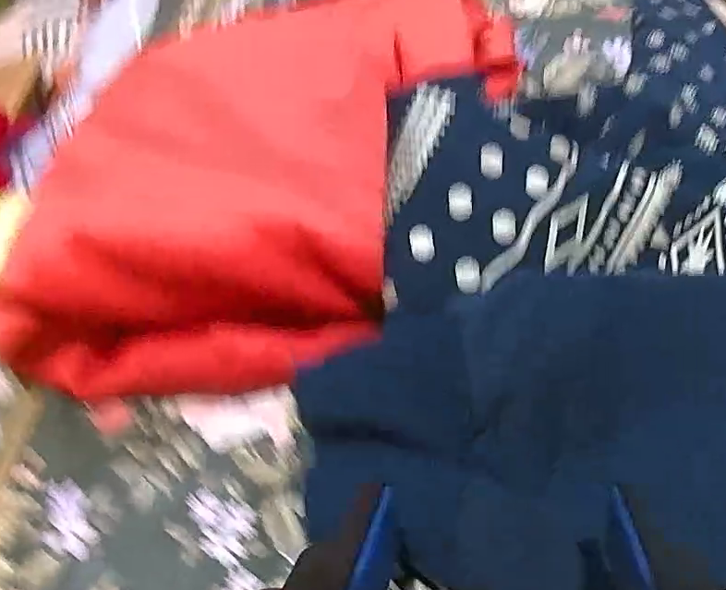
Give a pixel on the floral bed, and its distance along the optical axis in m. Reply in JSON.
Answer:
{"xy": [151, 554], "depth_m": 0.174}

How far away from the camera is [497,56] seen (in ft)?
0.811

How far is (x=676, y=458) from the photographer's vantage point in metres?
0.146

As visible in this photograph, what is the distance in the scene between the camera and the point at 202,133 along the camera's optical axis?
24.9 centimetres

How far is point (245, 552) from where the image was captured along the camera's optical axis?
0.589ft

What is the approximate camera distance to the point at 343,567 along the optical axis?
8.5 centimetres

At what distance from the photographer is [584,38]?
1.021 ft

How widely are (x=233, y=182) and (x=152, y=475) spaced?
0.113 m

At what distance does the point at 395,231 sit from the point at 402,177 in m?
0.020

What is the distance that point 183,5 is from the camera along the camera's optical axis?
1.303ft

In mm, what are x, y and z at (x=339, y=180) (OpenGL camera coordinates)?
(-11, 46, -226)

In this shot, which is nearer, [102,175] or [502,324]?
[502,324]

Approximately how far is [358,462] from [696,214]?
0.520ft

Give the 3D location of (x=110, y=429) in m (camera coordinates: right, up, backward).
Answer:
(-0.106, -0.051, -0.212)

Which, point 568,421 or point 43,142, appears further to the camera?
point 43,142

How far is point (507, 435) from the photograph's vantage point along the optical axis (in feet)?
0.524

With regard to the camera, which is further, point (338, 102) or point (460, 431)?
point (338, 102)

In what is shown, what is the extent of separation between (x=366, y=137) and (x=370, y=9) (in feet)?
0.260
